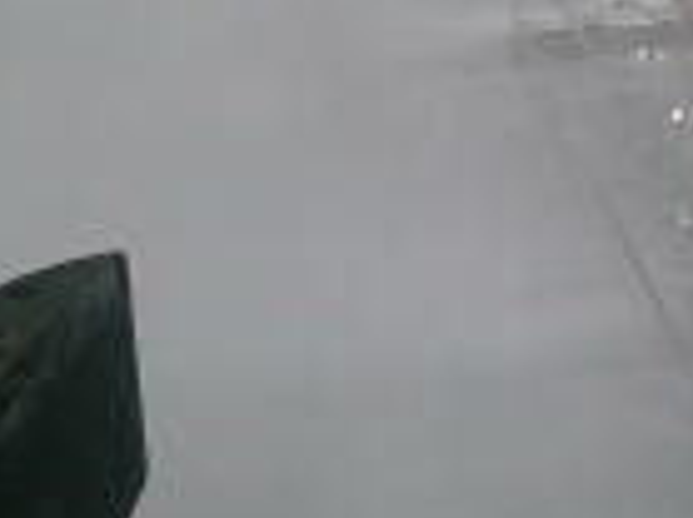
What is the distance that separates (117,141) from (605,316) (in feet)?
0.439

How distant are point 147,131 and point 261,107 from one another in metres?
0.032

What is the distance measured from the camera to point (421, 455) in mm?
224

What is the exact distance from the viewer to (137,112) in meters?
0.298

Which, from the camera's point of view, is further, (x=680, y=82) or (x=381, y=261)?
(x=680, y=82)

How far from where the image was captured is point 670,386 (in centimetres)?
23.9

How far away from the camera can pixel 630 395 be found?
0.776 feet

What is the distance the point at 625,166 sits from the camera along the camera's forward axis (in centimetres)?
29.1

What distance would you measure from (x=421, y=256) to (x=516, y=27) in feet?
0.351

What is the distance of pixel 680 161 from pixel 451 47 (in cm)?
7.9

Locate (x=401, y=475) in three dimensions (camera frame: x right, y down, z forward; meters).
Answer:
(0.012, 0.044, 0.220)

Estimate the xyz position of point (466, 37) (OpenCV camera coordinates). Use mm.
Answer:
(37, -68, 331)

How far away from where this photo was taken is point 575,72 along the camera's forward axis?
32.1cm

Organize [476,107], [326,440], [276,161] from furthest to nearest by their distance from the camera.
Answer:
[476,107], [276,161], [326,440]

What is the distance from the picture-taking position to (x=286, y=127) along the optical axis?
0.974 feet

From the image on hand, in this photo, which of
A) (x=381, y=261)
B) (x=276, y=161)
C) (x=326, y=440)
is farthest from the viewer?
(x=276, y=161)

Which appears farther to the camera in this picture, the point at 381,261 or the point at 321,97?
the point at 321,97

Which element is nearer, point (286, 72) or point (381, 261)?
point (381, 261)

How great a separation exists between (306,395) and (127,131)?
0.326 ft

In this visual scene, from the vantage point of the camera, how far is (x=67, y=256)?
0.260 m

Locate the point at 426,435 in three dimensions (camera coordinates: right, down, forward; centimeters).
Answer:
(1.7, 3.8, 22.8)

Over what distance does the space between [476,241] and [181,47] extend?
0.110 meters

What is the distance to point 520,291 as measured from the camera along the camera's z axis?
258 mm
